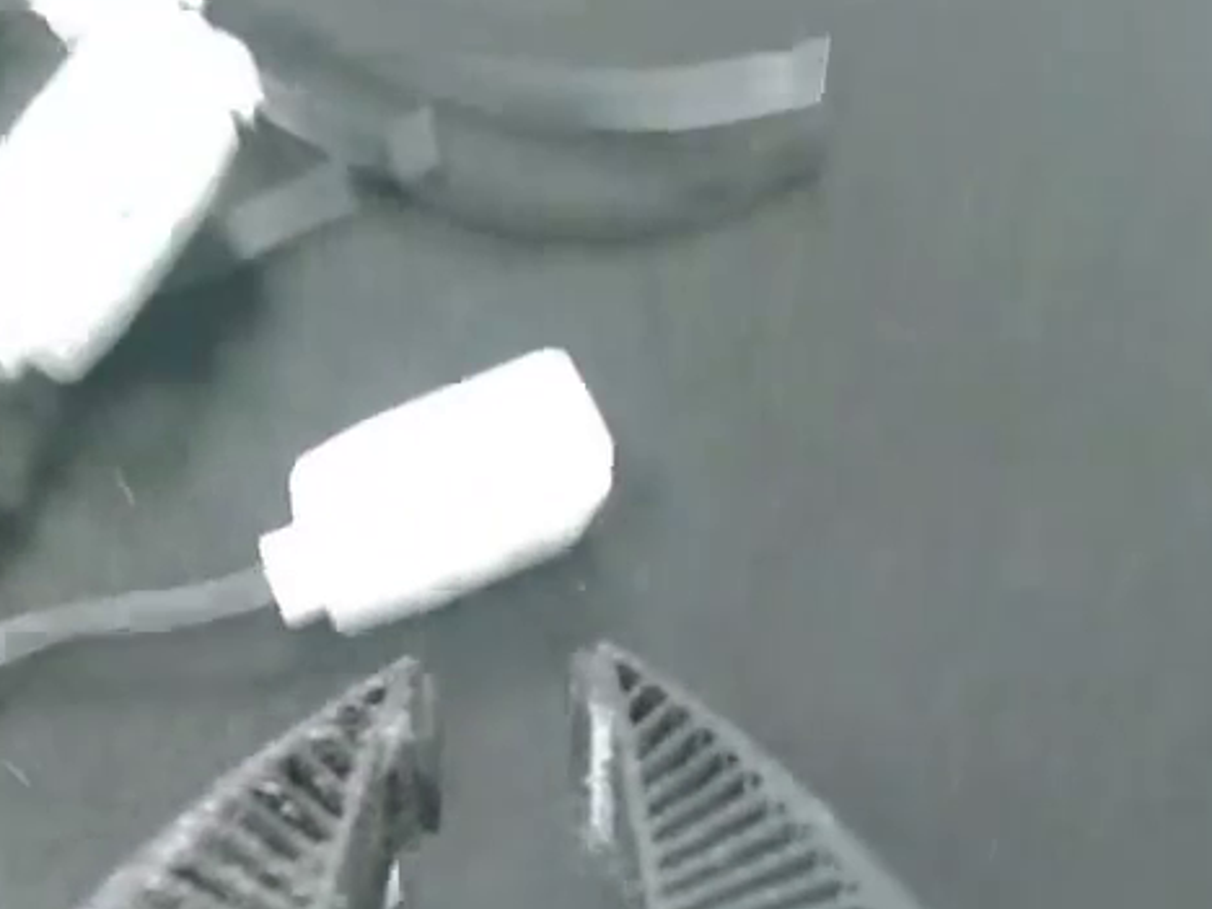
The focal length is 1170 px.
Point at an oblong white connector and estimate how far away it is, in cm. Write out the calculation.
Pixel: (449, 490)
Edges: (265, 572), (608, 425)
Size in pixels = √((608 - 265)² + (572 - 425)²) = 373 px
Actual size ≈ 5.9 cm
Distance from the camera = focal length × actual size / size in pixels = 1170 × 5.9 / 373 = 18.5 cm
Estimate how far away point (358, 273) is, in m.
0.228
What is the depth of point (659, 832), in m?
0.103
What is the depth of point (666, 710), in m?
0.119
